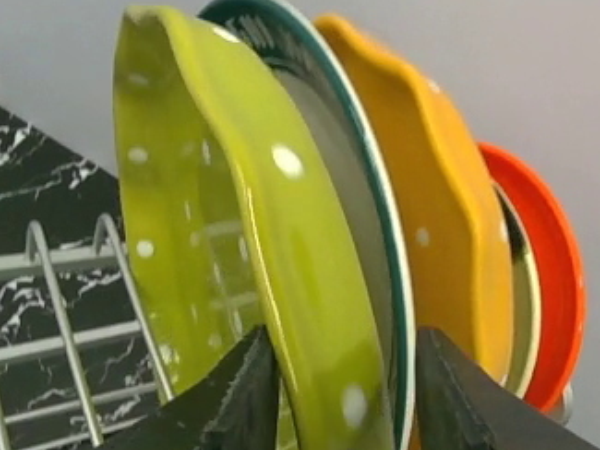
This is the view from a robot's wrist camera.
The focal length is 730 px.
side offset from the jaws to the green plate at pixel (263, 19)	1.1 inches to the left
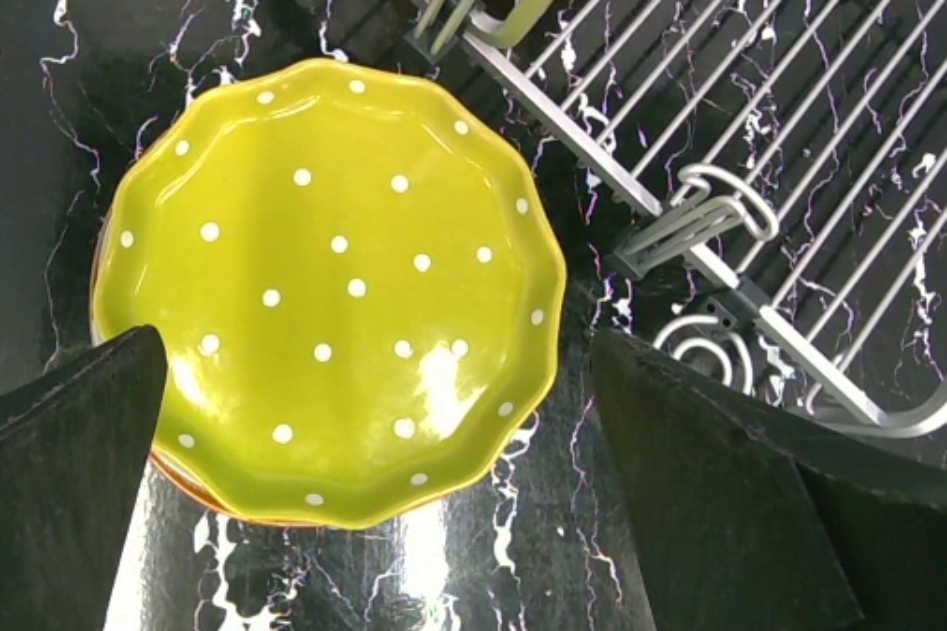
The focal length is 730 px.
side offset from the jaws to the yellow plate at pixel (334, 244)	1.0 inches to the left
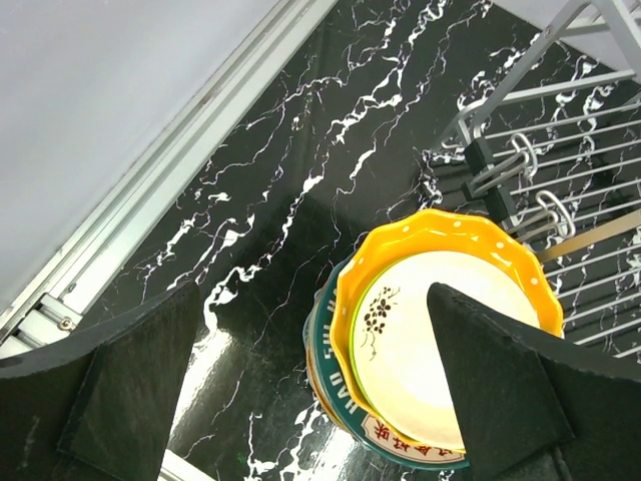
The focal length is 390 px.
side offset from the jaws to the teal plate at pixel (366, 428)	1.5 inches to the right
